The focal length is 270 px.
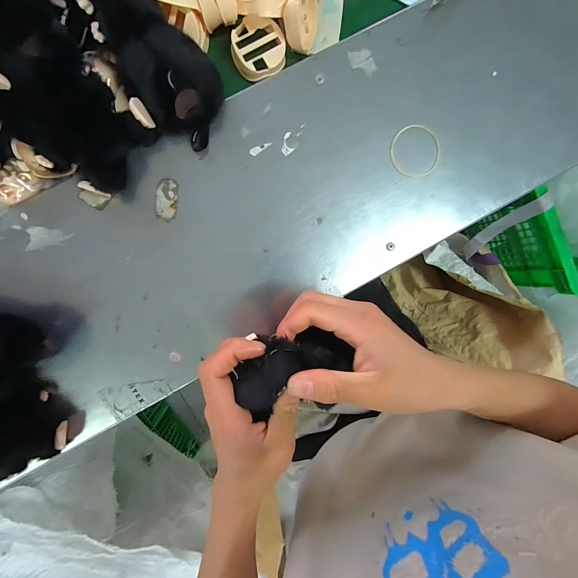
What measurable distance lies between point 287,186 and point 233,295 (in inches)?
5.11

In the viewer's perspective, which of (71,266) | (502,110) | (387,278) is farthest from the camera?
(387,278)

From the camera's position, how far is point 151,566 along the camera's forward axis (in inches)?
18.07

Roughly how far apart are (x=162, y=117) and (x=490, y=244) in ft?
2.518

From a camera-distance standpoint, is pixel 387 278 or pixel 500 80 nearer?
pixel 500 80

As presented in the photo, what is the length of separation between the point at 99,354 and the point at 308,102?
34.3cm

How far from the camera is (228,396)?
189mm

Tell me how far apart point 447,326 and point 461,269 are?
0.136 meters

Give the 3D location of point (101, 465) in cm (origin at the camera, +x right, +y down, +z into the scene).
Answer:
(-34.7, 32.6, 50.4)

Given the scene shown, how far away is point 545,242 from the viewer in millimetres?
546

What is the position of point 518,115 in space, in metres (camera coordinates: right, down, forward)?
(0.257, -0.194, 0.306)

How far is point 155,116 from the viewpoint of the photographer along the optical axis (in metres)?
0.255

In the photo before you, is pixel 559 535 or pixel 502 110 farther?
pixel 502 110

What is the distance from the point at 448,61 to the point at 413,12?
0.061 m

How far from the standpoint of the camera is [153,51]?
0.239 m

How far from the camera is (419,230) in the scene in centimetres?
31.0

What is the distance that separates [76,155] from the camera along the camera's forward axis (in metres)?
0.251

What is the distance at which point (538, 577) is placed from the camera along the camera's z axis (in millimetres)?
175

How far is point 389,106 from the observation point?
0.292 m

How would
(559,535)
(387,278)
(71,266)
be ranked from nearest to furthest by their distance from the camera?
(559,535)
(71,266)
(387,278)

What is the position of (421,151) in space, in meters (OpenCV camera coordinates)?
(0.145, -0.150, 0.297)

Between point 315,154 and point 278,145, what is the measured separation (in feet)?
0.134
